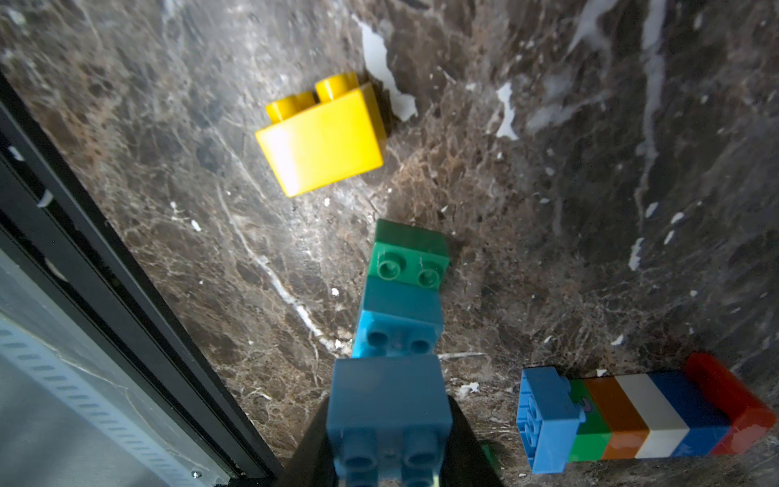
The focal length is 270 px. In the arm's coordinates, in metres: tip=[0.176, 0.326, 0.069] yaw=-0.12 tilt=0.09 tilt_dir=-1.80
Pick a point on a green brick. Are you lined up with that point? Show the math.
Green brick: at (407, 257)
Where the gripper would land: (387, 406)
Error right in the image ≈ 0.007 m
Error up in the image ≈ 0.034 m
Image right, in the arm's axes = (cos(yaw), sin(yaw)) = (cos(-0.12), sin(-0.12)) = (0.993, -0.120)
Image up, in the arm's axes = (-sin(yaw), cos(yaw)) = (0.120, 0.993)
Move = error right × image right + error up × image up = 0.007 × (0.993, -0.120) + 0.034 × (0.120, 0.993) = (0.011, 0.033) m
Target = tip + move = (0.176, 0.326) + (0.011, 0.033) = (0.187, 0.359) m
Distance to move = √(0.011² + 0.033²) = 0.035 m
Lined up (within 0.02 m)? 0.035 ≥ 0.02, so no
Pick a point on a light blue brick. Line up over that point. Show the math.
Light blue brick: at (398, 321)
Where the gripper would land: (387, 406)
Error right in the image ≈ 0.004 m
Error up in the image ≈ 0.020 m
Image right, in the arm's axes = (cos(yaw), sin(yaw)) = (cos(-0.12), sin(-0.12)) = (0.993, -0.120)
Image up, in the arm's axes = (-sin(yaw), cos(yaw)) = (0.120, 0.993)
Move = error right × image right + error up × image up = 0.004 × (0.993, -0.120) + 0.020 × (0.120, 0.993) = (0.006, 0.019) m
Target = tip + move = (0.176, 0.326) + (0.006, 0.019) = (0.182, 0.345) m
Distance to move = √(0.006² + 0.019²) = 0.01992 m
Lined up before moving (within 0.02 m)? 0.01992 < 0.02, so yes
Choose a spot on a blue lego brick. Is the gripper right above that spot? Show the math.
Blue lego brick: at (387, 392)
Where the gripper would land: (387, 406)
Error right in the image ≈ 0.000 m
Error up in the image ≈ 0.023 m
Image right, in the arm's axes = (cos(yaw), sin(yaw)) = (cos(-0.12), sin(-0.12)) = (0.993, -0.120)
Image up, in the arm's axes = (-sin(yaw), cos(yaw)) = (0.120, 0.993)
Move = error right × image right + error up × image up = 0.000 × (0.993, -0.120) + 0.023 × (0.120, 0.993) = (0.003, 0.023) m
Target = tip + move = (0.176, 0.326) + (0.003, 0.023) = (0.179, 0.349) m
Distance to move = √(0.003² + 0.023²) = 0.023 m
Lined up (within 0.02 m)? 0.023 ≥ 0.02, so no
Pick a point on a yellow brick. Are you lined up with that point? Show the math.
Yellow brick: at (322, 134)
Where the gripper would land: (387, 406)
Error right in the image ≈ -0.020 m
Error up in the image ≈ 0.078 m
Image right, in the arm's axes = (cos(yaw), sin(yaw)) = (cos(-0.12), sin(-0.12)) = (0.993, -0.120)
Image up, in the arm's axes = (-sin(yaw), cos(yaw)) = (0.120, 0.993)
Move = error right × image right + error up × image up = -0.020 × (0.993, -0.120) + 0.078 × (0.120, 0.993) = (-0.010, 0.080) m
Target = tip + move = (0.176, 0.326) + (-0.010, 0.080) = (0.166, 0.406) m
Distance to move = √((-0.010)² + 0.080²) = 0.081 m
Lined up (within 0.02 m)? 0.081 ≥ 0.02, so no
